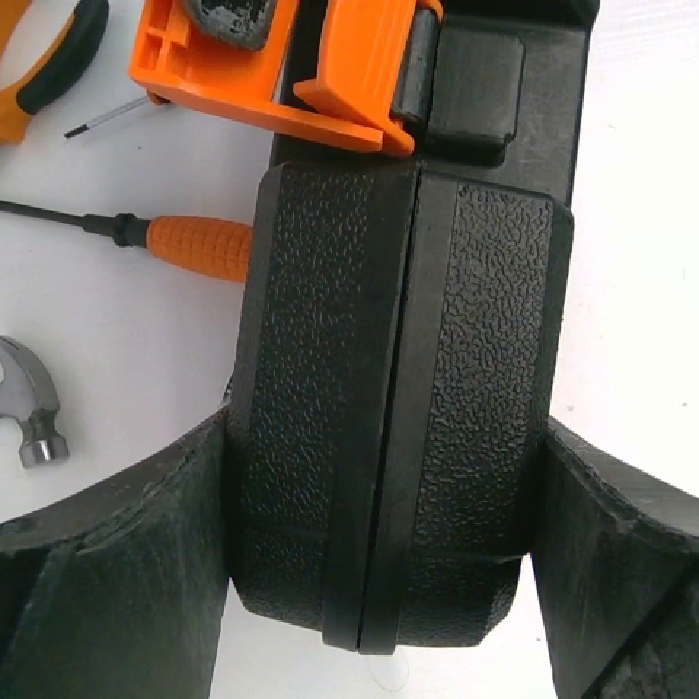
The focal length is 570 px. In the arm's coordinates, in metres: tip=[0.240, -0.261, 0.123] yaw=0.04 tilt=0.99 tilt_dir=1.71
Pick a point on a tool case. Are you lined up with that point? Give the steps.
Tool case: pixel (402, 366)
Spot straight below the gripper: (381, 421)
Error right in the picture ≈ 0.011 m
Error up in the picture ≈ 0.011 m
Picture right, in the arm's axes = (cos(yaw), sin(yaw)) = (cos(0.04), sin(0.04)) = (0.999, 0.040)
Picture up, in the arm's axes = (-sin(yaw), cos(yaw)) = (-0.040, 0.999)
Move = error right × picture right + error up × picture up = 0.011 × (0.999, 0.040) + 0.011 × (-0.040, 0.999) = (0.011, 0.011) m
Target = tip + move = (0.240, -0.261) + (0.011, 0.011) = (0.251, -0.250) m
Length of the move = √(0.011² + 0.011²) = 0.016 m
Lined up (within 0.02 m)? 0.016 < 0.02, so yes
